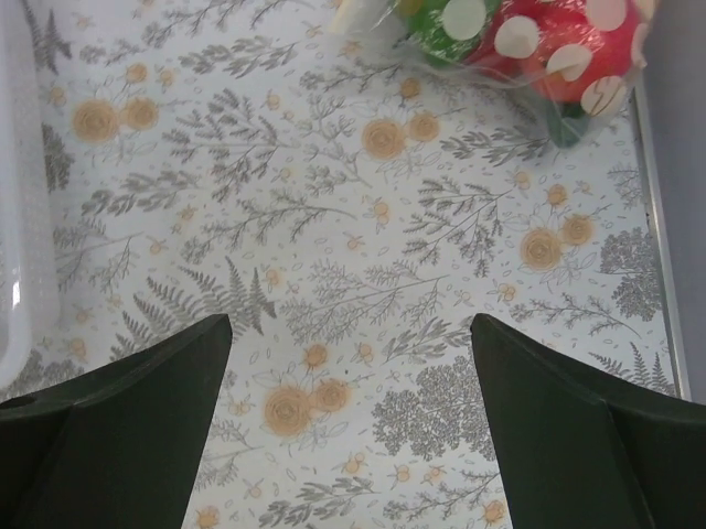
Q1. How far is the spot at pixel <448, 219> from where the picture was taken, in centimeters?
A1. 40.6 cm

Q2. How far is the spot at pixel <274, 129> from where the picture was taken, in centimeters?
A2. 39.8 cm

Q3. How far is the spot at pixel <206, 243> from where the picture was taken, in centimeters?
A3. 39.1 cm

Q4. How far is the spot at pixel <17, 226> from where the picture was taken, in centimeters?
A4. 28.1 cm

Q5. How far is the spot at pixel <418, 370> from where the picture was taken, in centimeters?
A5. 39.9 cm

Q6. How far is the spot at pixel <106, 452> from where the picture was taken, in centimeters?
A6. 7.7 cm

